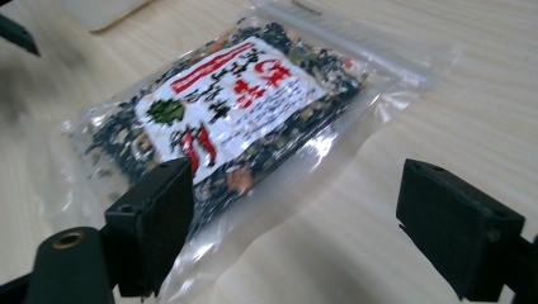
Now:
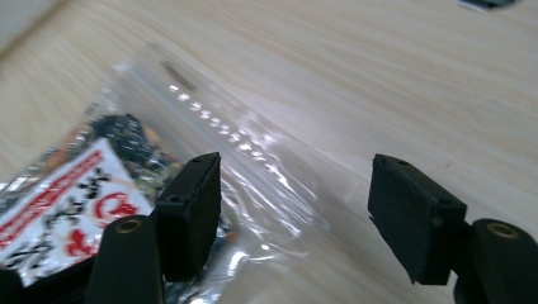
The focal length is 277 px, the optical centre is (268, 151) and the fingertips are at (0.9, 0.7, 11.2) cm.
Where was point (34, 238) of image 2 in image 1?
[205, 86]
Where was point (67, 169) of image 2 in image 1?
[226, 50]
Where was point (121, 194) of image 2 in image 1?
[275, 60]
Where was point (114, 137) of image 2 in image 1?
[262, 36]
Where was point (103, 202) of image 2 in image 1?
[261, 64]
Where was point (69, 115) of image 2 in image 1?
[212, 32]
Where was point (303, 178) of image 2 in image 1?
[418, 56]
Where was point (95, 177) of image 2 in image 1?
[252, 53]
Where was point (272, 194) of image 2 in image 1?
[395, 64]
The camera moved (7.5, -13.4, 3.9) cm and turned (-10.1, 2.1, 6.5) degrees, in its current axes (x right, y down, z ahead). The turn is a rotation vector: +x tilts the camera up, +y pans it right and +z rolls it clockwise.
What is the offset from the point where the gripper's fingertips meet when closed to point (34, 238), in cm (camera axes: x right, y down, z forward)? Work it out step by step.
In image 1: (205, 86)
Lens distortion: small
Corrected for the turn = (205, 86) rotated by (10.1, -2.1, -6.5) degrees = (180, 40)
Parallax in y = 40 - 238 = -198 px
Pixels from centre = 40 - 151 = -111 px
Depth = (focal length * move down - pixels from centre * move ahead) / parallax = (277 * (-13.4) - (-111) * 3.9) / (-198) = (-3711.8 - (-432.9)) / (-198) = -3278.9 / (-198) = 16.6 cm
Right of the camera ~ -14.2 cm
Down from the camera ~ 5.3 cm
From the fingertips = (right, down, depth) - fingertips = (-14.2, 5.3, 16.6) - (0.9, 0.7, 11.2) = (-15.1, 4.6, 5.4) cm
Between the fingers? no
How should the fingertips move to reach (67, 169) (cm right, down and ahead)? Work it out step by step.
In image 1: (226, 50)
Lens distortion: small
Corrected for the turn = (226, 50) rotated by (10.1, -2.1, -6.5) degrees = (196, -4)
Parallax in y = -4 - 169 = -173 px
Pixels from centre = -4 - 151 = -155 px
Depth = (focal length * move down - pixels from centre * move ahead) / parallax = (277 * (-13.4) - (-155) * 3.9) / (-173) = (-3711.8 - (-604.5)) / (-173) = -3107.3 / (-173) = 18.0 cm
Right of the camera ~ -13.2 cm
Down from the camera ~ 1.1 cm
From the fingertips = (right, down, depth) - fingertips = (-13.2, 1.1, 18.0) - (0.9, 0.7, 11.2) = (-14.1, 0.4, 6.8) cm
Between the fingers? no
